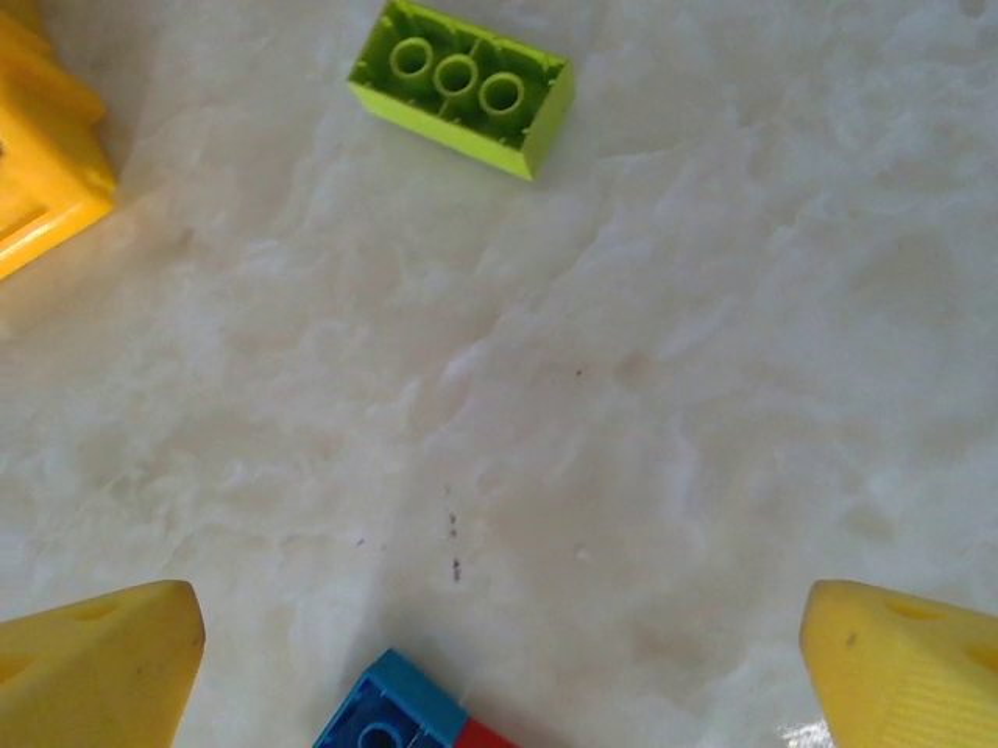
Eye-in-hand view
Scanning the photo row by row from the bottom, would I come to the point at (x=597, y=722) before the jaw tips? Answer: Yes.
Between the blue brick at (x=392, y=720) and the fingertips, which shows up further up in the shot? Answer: In the shot, the fingertips appear further up.
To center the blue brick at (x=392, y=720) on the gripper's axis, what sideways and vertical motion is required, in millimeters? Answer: Aligning the claw with the blue brick at (x=392, y=720) in the tool frame takes 31 mm to the left and 91 mm down.
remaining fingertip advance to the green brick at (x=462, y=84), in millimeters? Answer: Moving straight along its axis, the tool tip reaches the level of the green brick at (x=462, y=84) after 146 mm.
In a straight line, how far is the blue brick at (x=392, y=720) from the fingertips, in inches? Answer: The blue brick at (x=392, y=720) sits 4.2 in from the gripper's fingertips.
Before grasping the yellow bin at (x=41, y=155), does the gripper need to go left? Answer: Yes
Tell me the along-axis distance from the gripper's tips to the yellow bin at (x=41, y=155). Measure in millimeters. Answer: Looking down the gripper's axis, the fingertips are behind the yellow bin at (x=41, y=155) by 129 mm.
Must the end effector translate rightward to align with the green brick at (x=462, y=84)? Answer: No
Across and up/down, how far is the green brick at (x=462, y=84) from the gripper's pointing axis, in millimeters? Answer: The in-plane displacement from the gripper axis to the green brick at (x=462, y=84) amounts to 12 mm to the left and 73 mm up.
